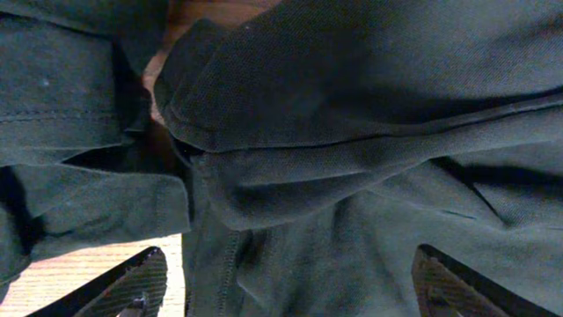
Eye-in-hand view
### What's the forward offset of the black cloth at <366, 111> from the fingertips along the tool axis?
Approximately 49 millimetres.

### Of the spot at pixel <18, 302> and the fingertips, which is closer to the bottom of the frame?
The spot at pixel <18, 302> is closer to the bottom edge than the fingertips.

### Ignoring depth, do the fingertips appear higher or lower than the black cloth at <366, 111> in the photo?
The fingertips are lower in the photo.

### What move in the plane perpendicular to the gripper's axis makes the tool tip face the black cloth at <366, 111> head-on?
Slide 36 millimetres to the right and 36 millimetres up.

